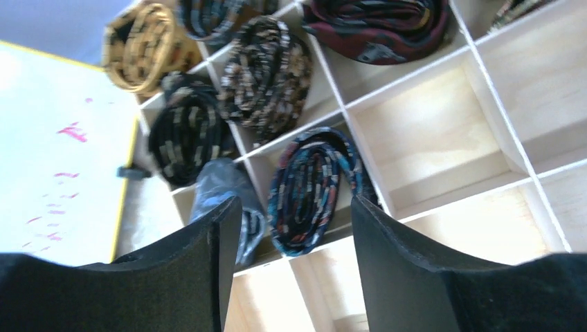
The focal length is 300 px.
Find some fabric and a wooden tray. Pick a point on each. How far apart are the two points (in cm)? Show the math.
Fabric: pixel (382, 32), depth ~ 22.4 cm
Wooden tray: pixel (463, 120), depth ~ 27.2 cm
Offset across the image ~ 10.5 cm
Depth offset = 27.2 - 22.4 = 4.8 cm
Straight-line distance = sqrt(offset across the image**2 + depth offset**2) = sqrt(10.5**2 + 4.8**2) = 11.5 cm
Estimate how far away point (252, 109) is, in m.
0.281
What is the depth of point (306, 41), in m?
0.304
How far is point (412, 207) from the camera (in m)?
0.287
